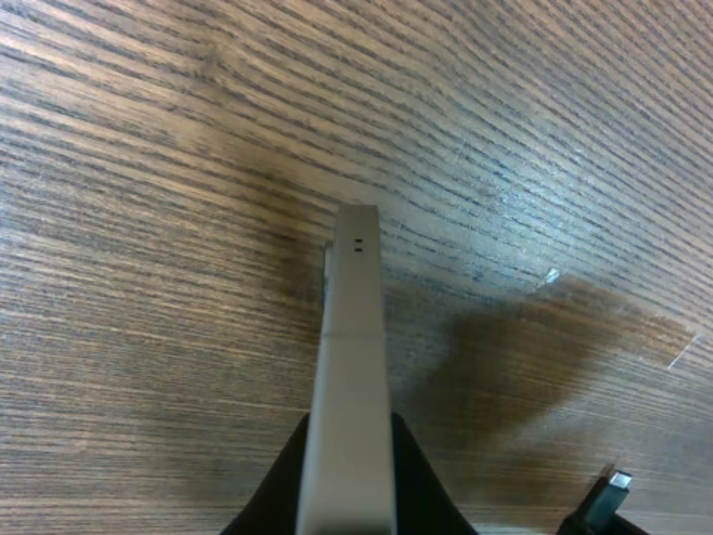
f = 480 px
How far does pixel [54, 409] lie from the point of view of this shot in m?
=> 0.104
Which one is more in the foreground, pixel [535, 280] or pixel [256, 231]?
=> pixel [256, 231]
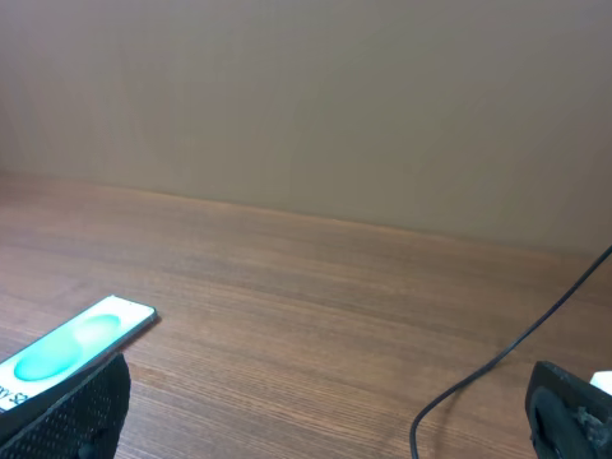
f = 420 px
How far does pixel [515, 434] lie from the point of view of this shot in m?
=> 0.292
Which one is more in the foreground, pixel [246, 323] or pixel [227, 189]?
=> pixel [246, 323]
